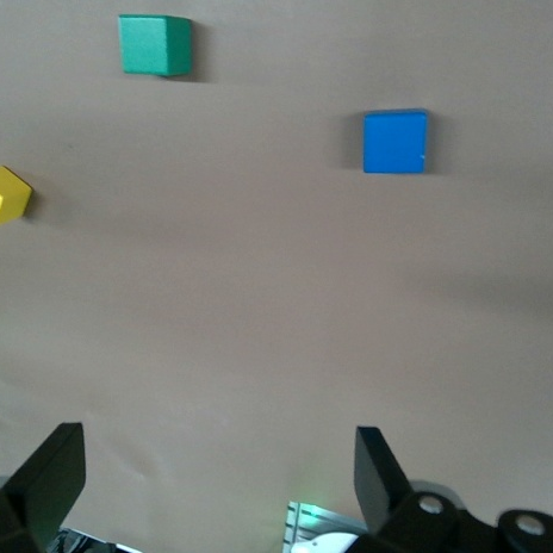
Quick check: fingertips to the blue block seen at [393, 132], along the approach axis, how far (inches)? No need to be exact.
About 10in, forward only.

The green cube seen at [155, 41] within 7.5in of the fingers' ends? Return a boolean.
False

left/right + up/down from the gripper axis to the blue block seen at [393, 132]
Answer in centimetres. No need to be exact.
Shift 13cm right and 15cm up.

